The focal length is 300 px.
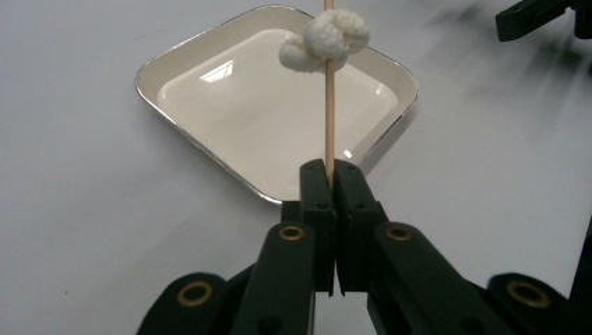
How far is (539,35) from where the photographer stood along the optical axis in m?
0.308

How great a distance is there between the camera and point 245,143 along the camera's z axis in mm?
190

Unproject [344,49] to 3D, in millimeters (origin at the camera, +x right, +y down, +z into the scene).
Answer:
(16, -39, 100)

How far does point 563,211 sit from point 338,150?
0.472 feet

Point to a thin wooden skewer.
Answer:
[330, 110]

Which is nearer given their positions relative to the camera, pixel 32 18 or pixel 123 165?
pixel 123 165

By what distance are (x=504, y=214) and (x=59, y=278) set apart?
23.9 centimetres

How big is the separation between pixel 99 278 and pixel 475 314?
0.153m

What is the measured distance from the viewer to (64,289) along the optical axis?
13.5 centimetres

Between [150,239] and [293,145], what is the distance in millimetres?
97

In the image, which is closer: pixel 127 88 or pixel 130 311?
pixel 130 311

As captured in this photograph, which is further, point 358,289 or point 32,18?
point 32,18

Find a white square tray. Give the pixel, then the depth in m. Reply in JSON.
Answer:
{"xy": [231, 90], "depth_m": 0.216}

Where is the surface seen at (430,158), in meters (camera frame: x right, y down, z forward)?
(0.089, -0.006, 0.200)

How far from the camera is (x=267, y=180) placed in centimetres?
17.6

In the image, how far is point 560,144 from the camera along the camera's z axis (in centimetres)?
22.0

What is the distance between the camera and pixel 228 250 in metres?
0.152

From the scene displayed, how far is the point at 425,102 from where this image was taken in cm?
23.2

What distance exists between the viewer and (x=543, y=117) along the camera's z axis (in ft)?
0.772
